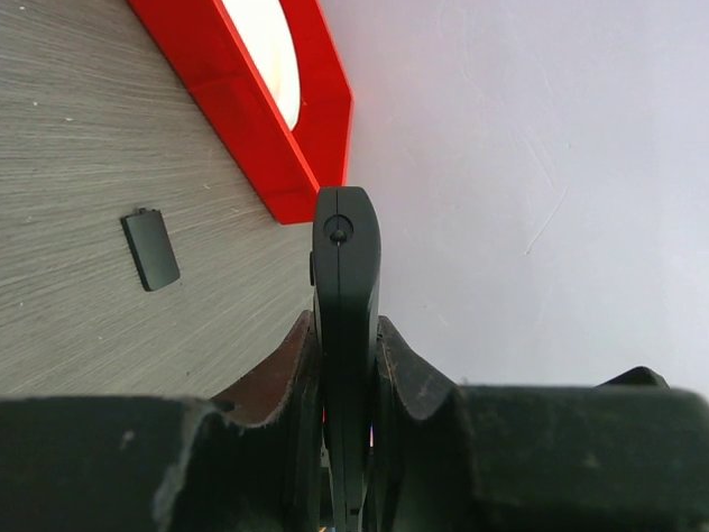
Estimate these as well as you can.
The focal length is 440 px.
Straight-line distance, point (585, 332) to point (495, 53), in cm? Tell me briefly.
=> The estimated distance from point (495, 53) to point (585, 332) is 44.9cm.
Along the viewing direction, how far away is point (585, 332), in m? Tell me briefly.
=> The camera is separated from point (585, 332) by 0.696m.
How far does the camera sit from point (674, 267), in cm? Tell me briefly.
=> The camera sees point (674, 267) at a depth of 63.9cm.
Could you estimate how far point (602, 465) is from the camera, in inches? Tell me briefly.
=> The distance from the camera to point (602, 465) is 1.2in.
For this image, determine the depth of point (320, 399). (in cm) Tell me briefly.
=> In camera coordinates, point (320, 399) has a depth of 9.6cm.
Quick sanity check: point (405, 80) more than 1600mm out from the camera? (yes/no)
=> No
